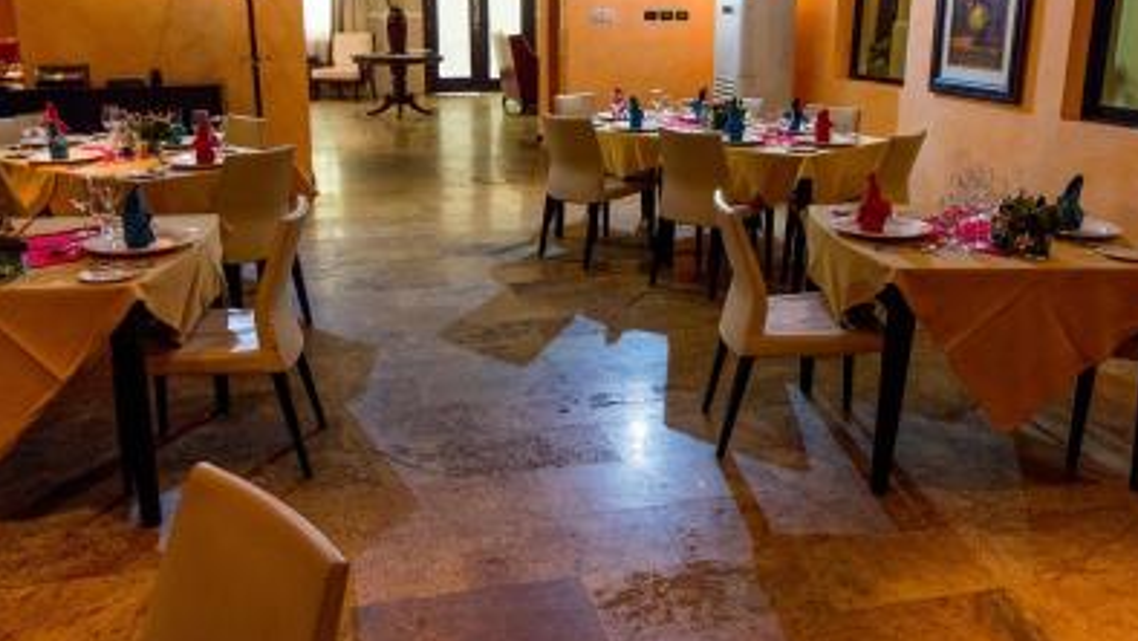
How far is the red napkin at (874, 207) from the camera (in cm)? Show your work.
Edges: (876, 174), (859, 227)
Real size: about 18.4 cm
Size in the image = sqrt((876 - 859)^2 + (227 - 174)^2) = 56 px
Focal length: about 910 px
Depth = focal length * real size / size in the image = 910 * 18.4 / 56 = 299.0 cm
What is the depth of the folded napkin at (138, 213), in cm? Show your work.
Edges: (133, 186), (140, 249)
Real size: about 19.6 cm
Size in the image = sqrt((140 - 133)^2 + (249 - 186)^2) = 63 px
Depth = focal length * real size / size in the image = 910 * 19.6 / 63 = 283.1 cm
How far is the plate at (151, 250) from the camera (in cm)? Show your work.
Edges: (81, 247), (189, 246)
Real size: about 33.2 cm
Size in the image = sqrt((189 - 81)^2 + (247 - 246)^2) = 108 px
Depth = focal length * real size / size in the image = 910 * 33.2 / 108 = 279.7 cm
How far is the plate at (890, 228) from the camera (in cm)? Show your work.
Edges: (832, 227), (933, 227)
Real size: about 33.9 cm
Size in the image = 933 - 832 = 101 px
Depth = focal length * real size / size in the image = 910 * 33.9 / 101 = 305.4 cm
